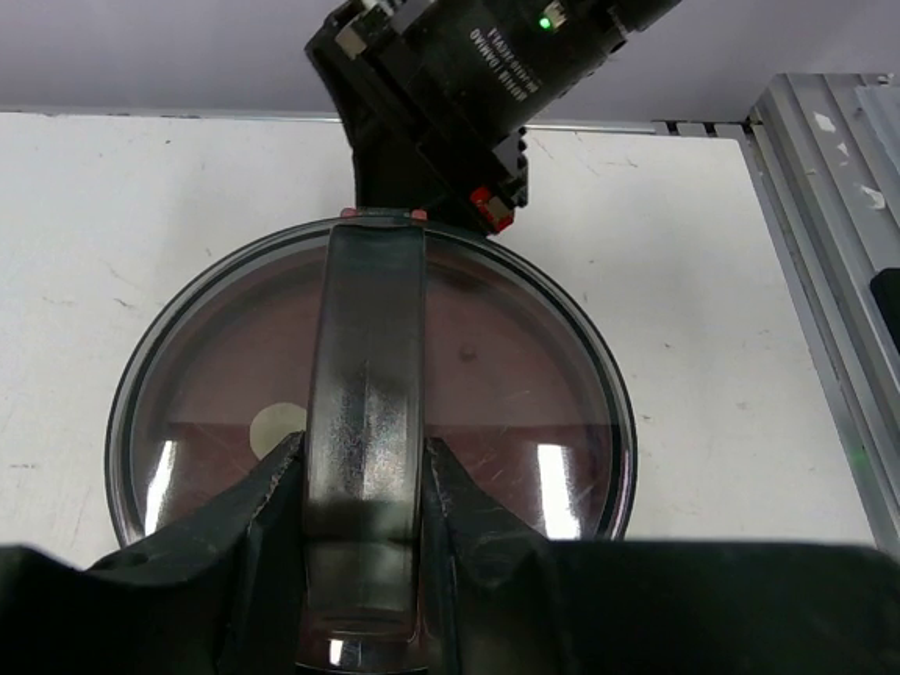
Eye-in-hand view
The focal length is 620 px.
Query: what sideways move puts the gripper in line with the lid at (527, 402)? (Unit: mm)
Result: Right by 44 mm
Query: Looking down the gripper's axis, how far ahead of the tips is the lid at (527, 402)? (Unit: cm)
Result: 2.3 cm
